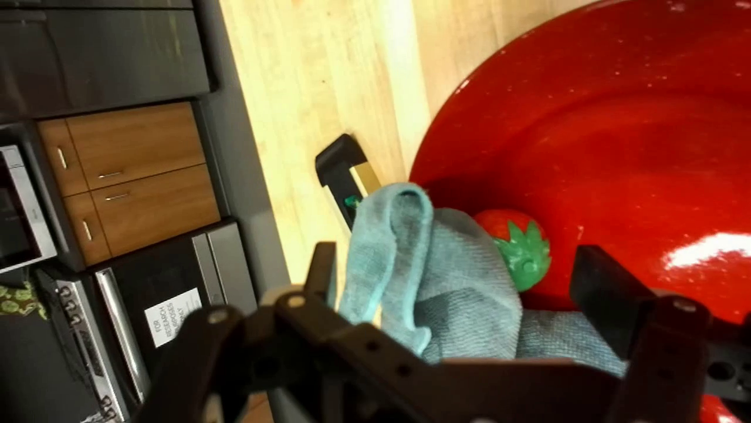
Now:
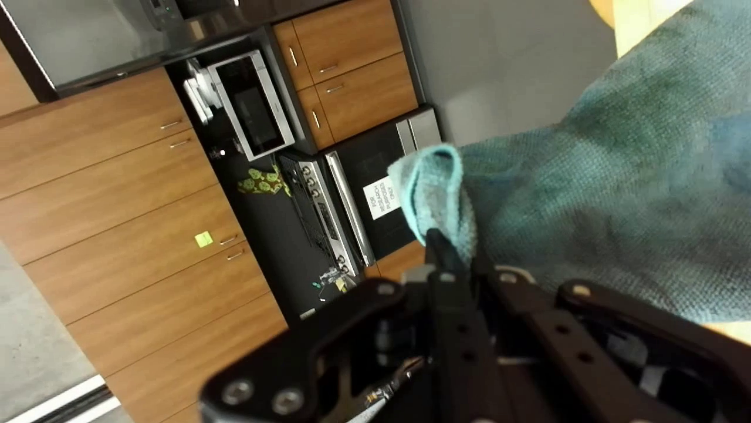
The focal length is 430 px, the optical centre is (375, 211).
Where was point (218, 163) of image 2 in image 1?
out of view
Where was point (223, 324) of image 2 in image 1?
out of view
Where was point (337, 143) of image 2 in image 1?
[115, 257]
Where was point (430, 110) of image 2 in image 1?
[234, 224]
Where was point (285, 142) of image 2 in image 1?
[42, 255]
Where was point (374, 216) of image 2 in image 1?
[157, 343]
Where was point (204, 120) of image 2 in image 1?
out of view
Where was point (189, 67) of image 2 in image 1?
out of view
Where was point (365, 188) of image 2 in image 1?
[147, 310]
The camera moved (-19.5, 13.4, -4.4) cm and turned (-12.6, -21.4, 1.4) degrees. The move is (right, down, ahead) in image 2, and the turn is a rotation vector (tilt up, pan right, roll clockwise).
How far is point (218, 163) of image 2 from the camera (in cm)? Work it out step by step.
Same point in image 1: out of view, so can't triangulate
Estimated depth: about 266.7 cm
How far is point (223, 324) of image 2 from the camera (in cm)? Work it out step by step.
Same point in image 1: out of view, so can't triangulate
Estimated depth: about 272.9 cm
